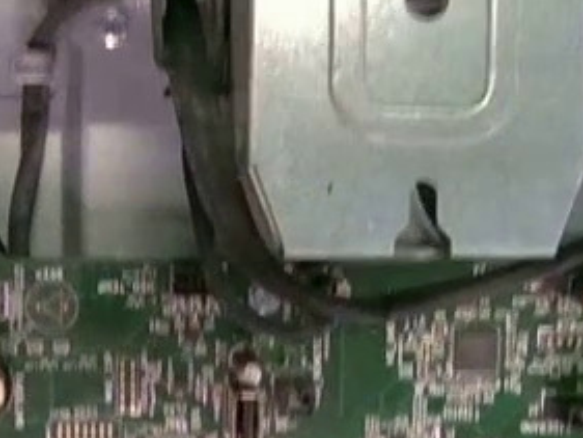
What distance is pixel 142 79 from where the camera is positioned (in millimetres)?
203

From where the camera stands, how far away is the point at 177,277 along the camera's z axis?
190 millimetres

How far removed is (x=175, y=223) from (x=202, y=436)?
0.053 m

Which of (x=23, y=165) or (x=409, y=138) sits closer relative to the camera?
(x=409, y=138)

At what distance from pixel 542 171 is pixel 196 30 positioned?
0.180ft

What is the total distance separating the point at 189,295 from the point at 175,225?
0.021 m

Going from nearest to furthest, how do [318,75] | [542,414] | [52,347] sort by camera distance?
1. [318,75]
2. [52,347]
3. [542,414]

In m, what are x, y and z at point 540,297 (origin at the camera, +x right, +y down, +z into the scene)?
(0.060, 0.019, 0.212)

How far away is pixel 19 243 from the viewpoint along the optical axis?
19.5 cm

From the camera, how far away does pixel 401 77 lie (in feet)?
0.381

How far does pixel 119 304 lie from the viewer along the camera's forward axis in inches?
7.53

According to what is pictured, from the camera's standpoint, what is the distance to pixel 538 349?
21.3 cm

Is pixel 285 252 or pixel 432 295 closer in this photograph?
pixel 285 252

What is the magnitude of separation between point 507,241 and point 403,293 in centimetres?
7.3

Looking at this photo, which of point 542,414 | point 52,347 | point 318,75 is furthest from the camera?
point 542,414

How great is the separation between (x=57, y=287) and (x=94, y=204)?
25 mm

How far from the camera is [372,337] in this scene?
0.670ft

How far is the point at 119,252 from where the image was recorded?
0.204 meters

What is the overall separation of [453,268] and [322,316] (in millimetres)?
57

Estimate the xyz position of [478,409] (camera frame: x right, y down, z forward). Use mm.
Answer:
(45, 47, 211)

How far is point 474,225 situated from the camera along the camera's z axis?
120 millimetres

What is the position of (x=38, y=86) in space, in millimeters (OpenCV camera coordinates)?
(-63, -33, 198)

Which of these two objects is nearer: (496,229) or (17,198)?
(496,229)
